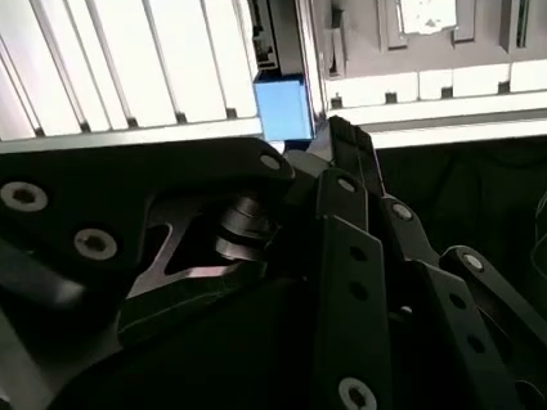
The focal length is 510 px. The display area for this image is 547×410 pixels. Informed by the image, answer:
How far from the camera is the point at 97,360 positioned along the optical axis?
0.237 feet

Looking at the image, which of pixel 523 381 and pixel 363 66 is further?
pixel 363 66

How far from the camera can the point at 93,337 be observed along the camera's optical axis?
2.95 inches

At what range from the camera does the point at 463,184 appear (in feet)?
4.38

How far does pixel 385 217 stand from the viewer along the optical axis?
122 millimetres

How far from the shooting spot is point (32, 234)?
70mm

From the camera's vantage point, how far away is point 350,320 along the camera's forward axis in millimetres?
78

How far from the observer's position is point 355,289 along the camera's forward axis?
0.283ft

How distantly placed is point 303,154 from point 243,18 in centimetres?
23.4

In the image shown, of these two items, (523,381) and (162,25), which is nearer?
(523,381)

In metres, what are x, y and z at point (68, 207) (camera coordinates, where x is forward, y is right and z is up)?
(0.078, -0.030, 0.000)

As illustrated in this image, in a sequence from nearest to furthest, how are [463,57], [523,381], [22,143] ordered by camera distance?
[523,381]
[463,57]
[22,143]

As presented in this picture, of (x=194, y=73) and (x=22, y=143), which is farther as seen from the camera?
(x=22, y=143)

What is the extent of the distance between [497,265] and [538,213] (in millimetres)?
202

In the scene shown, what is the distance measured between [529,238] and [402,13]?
1305mm

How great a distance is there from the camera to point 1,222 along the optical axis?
0.231ft

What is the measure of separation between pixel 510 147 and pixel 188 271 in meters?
1.32

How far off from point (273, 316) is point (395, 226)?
0.05 m

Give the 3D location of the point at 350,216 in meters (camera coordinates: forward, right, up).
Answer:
(0.113, 0.017, -0.003)

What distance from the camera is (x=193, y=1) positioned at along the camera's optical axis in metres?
0.34

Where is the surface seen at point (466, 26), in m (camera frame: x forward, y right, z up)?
(0.311, 0.123, 0.114)

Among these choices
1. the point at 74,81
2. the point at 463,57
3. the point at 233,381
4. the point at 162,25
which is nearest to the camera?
the point at 233,381

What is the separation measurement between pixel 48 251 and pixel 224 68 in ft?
1.04
